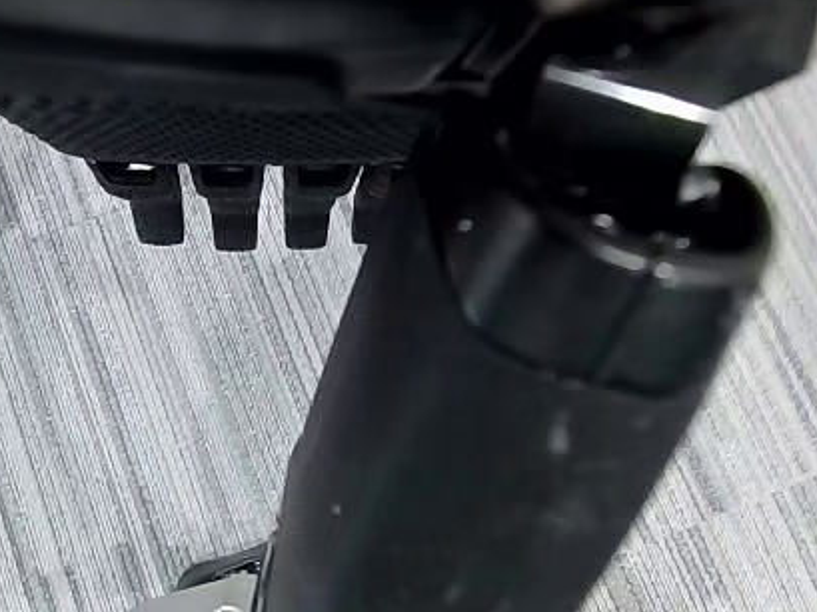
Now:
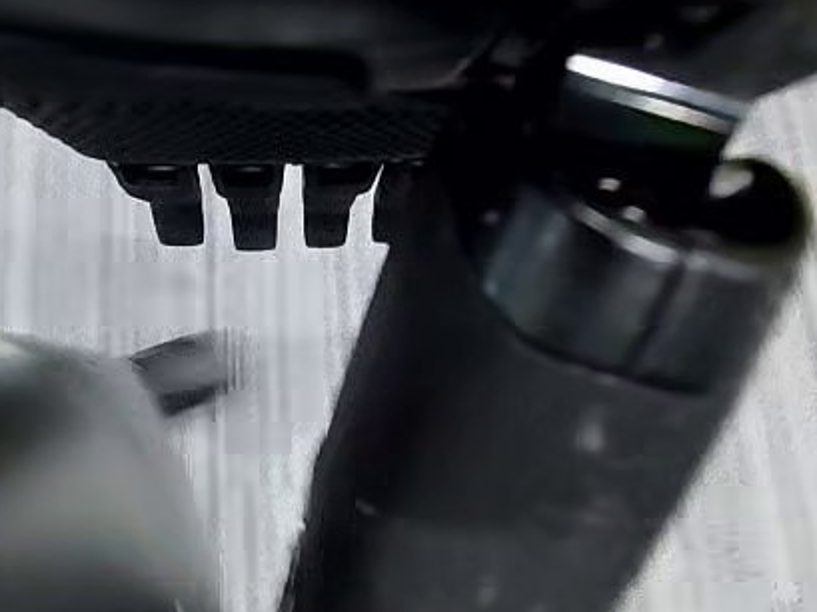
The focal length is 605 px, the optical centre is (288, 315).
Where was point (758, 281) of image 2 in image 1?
on the gripper
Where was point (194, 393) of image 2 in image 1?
hidden
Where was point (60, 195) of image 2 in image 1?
[195, 348]
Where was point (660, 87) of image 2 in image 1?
moved
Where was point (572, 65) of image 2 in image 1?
moved
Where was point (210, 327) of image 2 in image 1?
hidden
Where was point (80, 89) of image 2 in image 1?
on the gripper
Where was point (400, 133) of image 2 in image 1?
on the gripper
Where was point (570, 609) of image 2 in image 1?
on the gripper
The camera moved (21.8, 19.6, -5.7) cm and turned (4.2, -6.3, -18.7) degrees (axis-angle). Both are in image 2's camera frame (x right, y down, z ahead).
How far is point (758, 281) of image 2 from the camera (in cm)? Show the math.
Same point in image 1: it moves with the camera, so can't triangulate
Depth ~ 4.3 cm
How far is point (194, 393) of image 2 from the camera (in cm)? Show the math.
Same point in image 1: hidden, so can't triangulate
Depth ~ 63.3 cm
